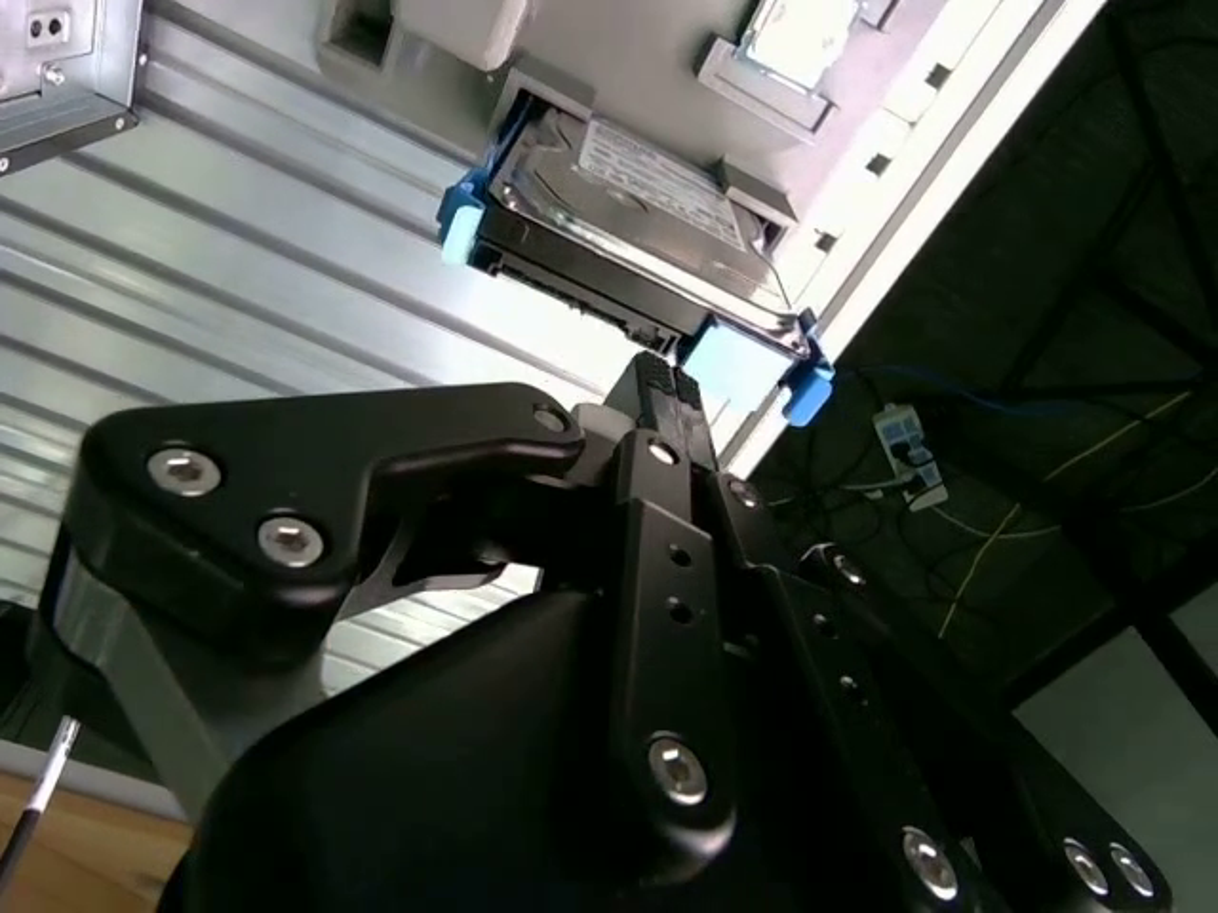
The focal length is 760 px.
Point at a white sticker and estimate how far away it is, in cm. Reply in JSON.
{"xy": [615, 156], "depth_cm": 26.5}
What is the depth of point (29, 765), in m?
0.901
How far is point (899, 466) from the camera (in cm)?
139.8
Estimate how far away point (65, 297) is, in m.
0.382
